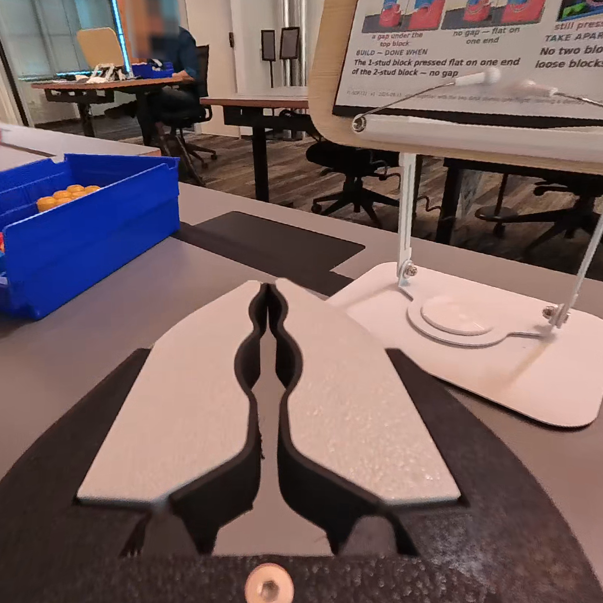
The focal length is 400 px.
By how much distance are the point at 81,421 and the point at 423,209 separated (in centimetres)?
291.7

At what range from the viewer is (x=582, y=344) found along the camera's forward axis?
348mm

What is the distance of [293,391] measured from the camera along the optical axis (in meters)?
0.083

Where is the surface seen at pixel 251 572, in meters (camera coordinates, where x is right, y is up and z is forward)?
(-0.007, -0.035, 0.050)

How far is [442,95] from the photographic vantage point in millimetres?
297

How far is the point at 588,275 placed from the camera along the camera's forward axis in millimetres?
1959

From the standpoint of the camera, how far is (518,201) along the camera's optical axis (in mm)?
2926

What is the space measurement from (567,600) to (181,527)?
53 millimetres

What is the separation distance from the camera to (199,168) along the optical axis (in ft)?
13.128

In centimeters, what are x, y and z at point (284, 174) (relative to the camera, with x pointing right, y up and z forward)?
(-18.4, 118.2, 377.8)

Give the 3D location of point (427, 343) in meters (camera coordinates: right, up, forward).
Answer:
(0.104, -0.037, 0.347)

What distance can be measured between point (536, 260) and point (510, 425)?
210.4 cm

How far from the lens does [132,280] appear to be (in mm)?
457

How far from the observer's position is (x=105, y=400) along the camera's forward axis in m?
0.078

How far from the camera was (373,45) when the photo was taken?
0.324 m

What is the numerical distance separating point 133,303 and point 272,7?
573.3 cm
